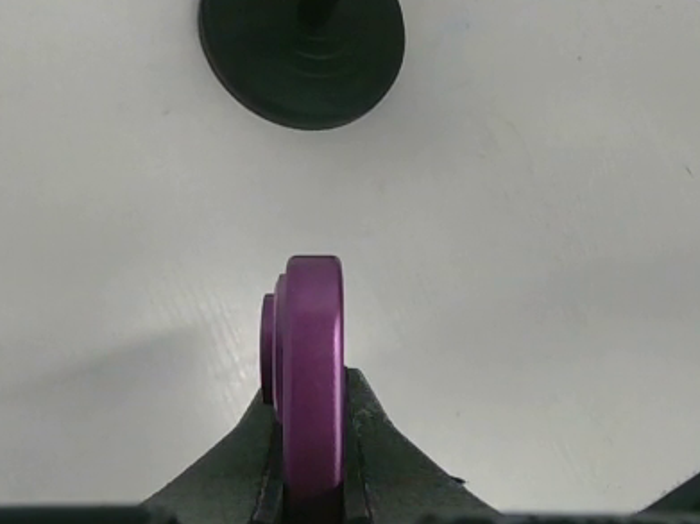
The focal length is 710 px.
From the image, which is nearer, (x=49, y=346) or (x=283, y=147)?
(x=49, y=346)

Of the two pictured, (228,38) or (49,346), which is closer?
(49,346)

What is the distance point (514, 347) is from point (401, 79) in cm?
16.3

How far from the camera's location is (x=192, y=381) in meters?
0.33

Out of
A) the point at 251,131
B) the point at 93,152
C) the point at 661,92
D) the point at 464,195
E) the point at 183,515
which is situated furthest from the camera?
the point at 661,92

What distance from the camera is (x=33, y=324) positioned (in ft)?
1.03

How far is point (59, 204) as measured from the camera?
329 mm

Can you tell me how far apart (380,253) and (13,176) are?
0.18 m

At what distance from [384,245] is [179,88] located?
13.3 cm

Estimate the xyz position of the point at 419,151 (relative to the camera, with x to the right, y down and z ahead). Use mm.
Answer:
(38, -61, 396)

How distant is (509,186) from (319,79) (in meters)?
0.13

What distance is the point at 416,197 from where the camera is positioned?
1.280 ft

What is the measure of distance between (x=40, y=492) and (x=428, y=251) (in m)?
0.23

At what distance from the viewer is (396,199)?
386mm

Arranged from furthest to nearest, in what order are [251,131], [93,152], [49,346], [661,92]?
1. [661,92]
2. [251,131]
3. [93,152]
4. [49,346]

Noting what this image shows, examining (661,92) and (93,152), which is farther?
(661,92)

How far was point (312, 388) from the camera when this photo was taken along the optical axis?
0.09 meters

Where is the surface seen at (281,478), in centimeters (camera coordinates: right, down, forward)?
(-0.9, 2.7, 8.7)

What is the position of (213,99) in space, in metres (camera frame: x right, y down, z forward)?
(-0.070, -0.083, 0.362)

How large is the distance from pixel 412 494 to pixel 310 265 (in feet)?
0.11

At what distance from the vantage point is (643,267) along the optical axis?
432mm

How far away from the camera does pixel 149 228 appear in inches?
13.38

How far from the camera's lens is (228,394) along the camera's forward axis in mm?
338
